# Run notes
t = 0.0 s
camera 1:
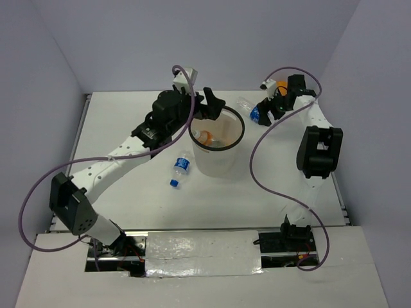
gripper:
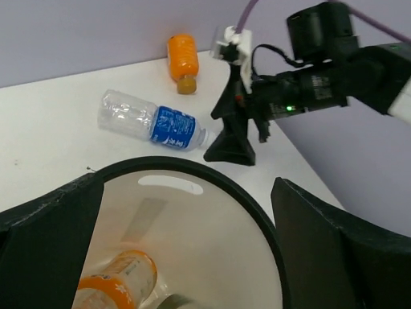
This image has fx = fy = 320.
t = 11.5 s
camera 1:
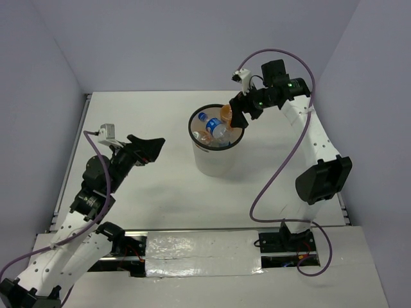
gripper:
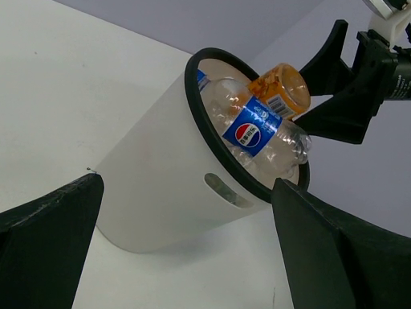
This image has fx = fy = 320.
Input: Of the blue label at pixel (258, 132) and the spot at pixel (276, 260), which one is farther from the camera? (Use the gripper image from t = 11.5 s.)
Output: The spot at pixel (276, 260).
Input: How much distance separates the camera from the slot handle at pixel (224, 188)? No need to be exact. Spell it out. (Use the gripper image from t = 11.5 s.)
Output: Thirty centimetres.
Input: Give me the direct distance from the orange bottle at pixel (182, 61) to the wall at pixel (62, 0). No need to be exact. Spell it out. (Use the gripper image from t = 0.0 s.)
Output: Twenty-five centimetres.
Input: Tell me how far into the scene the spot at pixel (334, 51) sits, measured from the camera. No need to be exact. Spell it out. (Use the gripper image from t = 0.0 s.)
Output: Thirty-five centimetres.
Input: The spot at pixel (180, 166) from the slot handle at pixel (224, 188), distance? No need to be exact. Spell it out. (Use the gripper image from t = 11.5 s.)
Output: Five centimetres.
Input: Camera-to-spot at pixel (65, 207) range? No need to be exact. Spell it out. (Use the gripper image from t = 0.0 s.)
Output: Eleven centimetres.
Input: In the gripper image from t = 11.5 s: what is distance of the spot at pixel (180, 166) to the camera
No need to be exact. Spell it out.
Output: Thirty-one centimetres.
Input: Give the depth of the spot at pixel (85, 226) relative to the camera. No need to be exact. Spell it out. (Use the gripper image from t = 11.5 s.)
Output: Thirteen centimetres.
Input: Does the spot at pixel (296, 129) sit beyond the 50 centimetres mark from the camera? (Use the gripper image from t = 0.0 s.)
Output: Yes.
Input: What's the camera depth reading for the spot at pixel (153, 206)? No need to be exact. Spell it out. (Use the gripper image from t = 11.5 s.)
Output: Thirty-five centimetres.
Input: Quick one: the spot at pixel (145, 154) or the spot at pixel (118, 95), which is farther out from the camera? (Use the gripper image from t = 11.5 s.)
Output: The spot at pixel (118, 95).
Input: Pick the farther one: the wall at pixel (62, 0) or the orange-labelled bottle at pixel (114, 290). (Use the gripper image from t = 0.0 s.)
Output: The wall.
